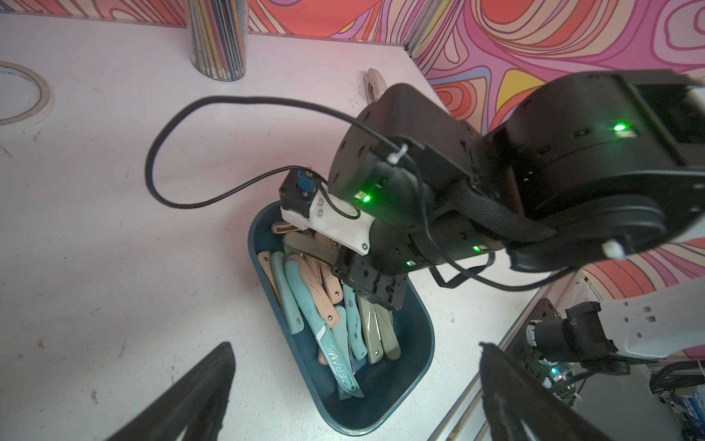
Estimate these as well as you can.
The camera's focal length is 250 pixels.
The gripper, to aim squarely at the teal sheathed knife at pixel (341, 369), must move in the image down.
The teal sheathed knife at pixel (341, 369) lies ahead of the gripper tips, along the gripper axis, by 117 mm.
The lateral move that lines the hand up with the teal sheathed knife at pixel (341, 369) is 13 mm to the left.
